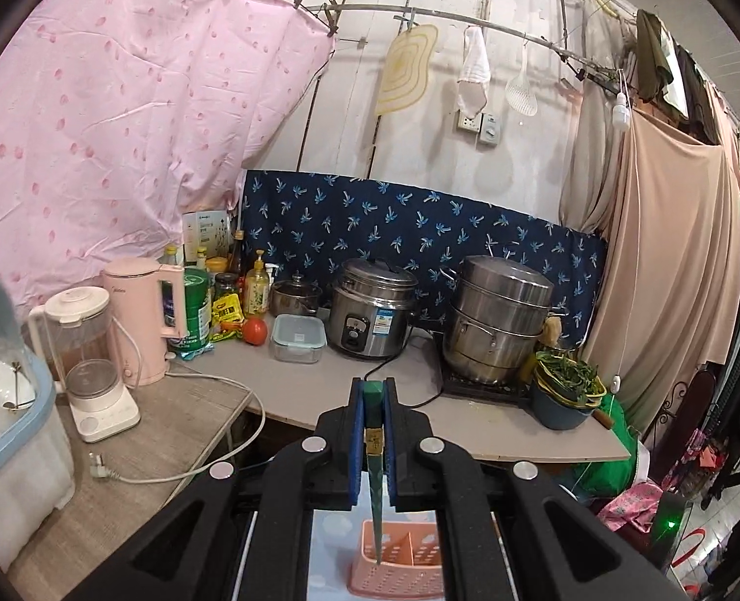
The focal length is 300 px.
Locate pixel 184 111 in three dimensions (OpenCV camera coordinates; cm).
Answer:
(-52.4, -53.8, 60.7)

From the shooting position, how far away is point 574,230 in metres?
0.99

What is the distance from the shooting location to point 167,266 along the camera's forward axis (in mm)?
497

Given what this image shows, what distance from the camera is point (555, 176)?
1015 millimetres

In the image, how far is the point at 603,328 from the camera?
89.9 centimetres

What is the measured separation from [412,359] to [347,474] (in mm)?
899

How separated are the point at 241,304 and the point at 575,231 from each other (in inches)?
49.16

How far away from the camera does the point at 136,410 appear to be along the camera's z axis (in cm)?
39.1

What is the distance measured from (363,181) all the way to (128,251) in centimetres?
77.5

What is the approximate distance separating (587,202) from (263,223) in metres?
1.29

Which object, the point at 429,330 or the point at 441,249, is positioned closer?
the point at 441,249

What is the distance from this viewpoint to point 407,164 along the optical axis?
1.07 meters

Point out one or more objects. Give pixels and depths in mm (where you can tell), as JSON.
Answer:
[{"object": "stacked steamer pot", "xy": [498, 323], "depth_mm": 705}, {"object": "kettle", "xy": [145, 323], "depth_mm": 474}, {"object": "green chopstick", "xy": [374, 460], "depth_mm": 111}, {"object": "pink basket", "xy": [397, 561]}]

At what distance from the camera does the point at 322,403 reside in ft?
2.13

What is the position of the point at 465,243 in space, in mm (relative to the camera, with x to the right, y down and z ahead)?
(336, -202, 1016)

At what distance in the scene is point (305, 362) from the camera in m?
0.79

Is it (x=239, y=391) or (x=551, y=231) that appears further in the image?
(x=551, y=231)

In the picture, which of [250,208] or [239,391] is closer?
[239,391]
